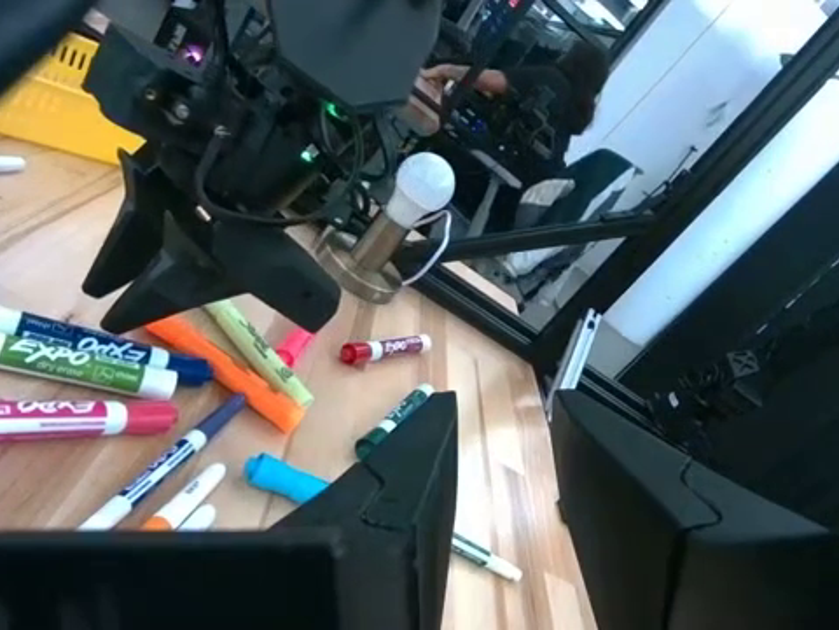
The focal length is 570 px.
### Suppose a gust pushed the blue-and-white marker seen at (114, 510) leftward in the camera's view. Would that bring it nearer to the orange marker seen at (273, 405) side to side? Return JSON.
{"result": "no"}

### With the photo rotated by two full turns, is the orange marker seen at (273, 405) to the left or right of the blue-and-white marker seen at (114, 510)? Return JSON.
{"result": "right"}

